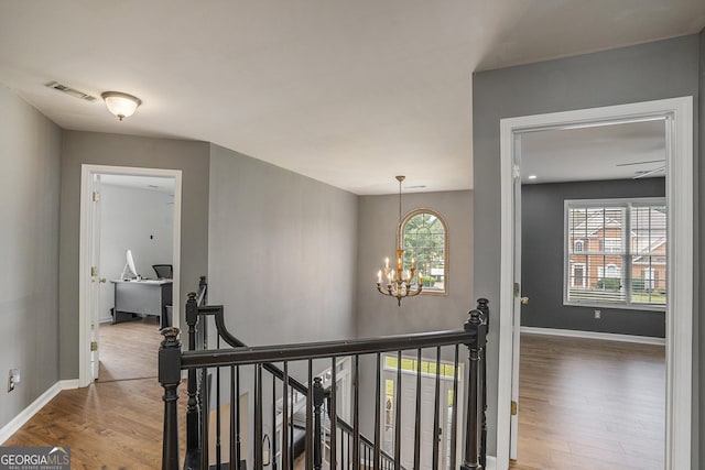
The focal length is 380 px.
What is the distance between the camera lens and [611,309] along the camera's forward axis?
19.3ft

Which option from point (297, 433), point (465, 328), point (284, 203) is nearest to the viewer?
point (465, 328)

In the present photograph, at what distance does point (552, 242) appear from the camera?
6297 mm

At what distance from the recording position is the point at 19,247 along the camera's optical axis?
9.44ft

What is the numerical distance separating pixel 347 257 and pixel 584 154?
445cm

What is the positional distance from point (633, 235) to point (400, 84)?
17.6 feet

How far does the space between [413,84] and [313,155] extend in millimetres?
2252

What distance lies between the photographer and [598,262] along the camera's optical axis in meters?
6.10

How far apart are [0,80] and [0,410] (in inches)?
89.4

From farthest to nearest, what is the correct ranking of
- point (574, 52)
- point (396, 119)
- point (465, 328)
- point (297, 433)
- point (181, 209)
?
point (297, 433) → point (181, 209) → point (396, 119) → point (574, 52) → point (465, 328)

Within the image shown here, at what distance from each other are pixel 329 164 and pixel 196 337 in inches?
120

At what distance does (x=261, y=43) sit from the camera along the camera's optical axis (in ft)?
6.76

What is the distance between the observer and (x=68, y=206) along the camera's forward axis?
11.8ft

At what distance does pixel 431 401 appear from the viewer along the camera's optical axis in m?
7.03

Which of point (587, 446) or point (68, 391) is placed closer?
point (587, 446)

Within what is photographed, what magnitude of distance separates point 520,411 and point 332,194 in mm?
4688

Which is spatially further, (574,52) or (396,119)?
(396,119)

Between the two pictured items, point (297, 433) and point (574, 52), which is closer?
point (574, 52)

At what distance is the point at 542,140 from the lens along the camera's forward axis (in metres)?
3.92

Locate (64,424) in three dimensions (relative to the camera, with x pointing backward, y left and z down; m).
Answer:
(-2.88, 2.21, 1.45)

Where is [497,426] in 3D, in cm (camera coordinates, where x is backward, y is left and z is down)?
(-218, -84, 111)

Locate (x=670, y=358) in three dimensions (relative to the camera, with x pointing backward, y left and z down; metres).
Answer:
(-1.88, -1.59, 0.62)

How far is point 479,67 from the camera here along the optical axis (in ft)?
7.52
